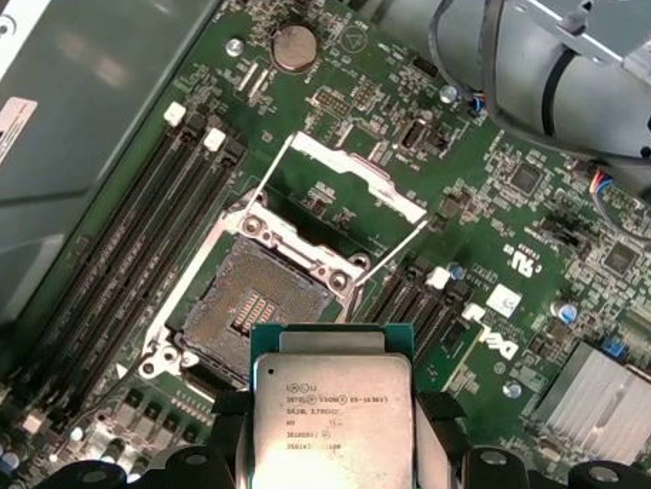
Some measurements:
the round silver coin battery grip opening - 2.1 cm
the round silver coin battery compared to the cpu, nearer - The cpu
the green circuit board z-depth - 26.1 cm
